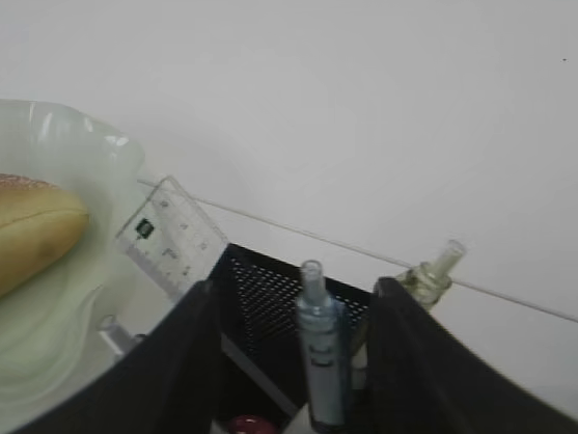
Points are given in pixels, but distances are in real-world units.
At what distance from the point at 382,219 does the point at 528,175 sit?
0.11 metres

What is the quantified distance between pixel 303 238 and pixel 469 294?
10.1 cm

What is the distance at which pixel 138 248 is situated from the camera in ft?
0.51

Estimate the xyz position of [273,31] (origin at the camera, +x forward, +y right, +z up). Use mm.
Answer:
(469, -15, 174)

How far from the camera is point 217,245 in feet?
0.59

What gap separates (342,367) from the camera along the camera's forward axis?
0.485ft

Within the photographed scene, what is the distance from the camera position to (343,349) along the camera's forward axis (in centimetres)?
14.7

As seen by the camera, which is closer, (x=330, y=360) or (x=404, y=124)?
(x=330, y=360)

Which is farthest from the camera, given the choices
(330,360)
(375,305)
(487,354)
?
(487,354)

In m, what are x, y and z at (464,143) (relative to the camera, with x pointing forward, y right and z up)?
(0.363, 0.126, 0.053)

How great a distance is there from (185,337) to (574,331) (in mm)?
248

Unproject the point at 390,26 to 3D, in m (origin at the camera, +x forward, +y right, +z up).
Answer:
(0.465, 0.095, 0.177)

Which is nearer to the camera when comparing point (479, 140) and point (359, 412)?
point (359, 412)

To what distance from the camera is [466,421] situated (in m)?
0.07

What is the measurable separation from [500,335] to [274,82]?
10.22 inches

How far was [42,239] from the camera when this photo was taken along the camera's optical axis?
0.28 metres

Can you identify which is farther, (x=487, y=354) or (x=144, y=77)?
(x=144, y=77)

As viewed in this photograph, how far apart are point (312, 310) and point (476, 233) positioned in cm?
20.9

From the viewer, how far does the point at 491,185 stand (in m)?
0.34

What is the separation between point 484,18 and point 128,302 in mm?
398

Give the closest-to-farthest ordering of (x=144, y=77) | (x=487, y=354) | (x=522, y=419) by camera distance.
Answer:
(x=522, y=419) → (x=487, y=354) → (x=144, y=77)

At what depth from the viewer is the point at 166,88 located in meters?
0.42

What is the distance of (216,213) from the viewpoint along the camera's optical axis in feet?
1.10
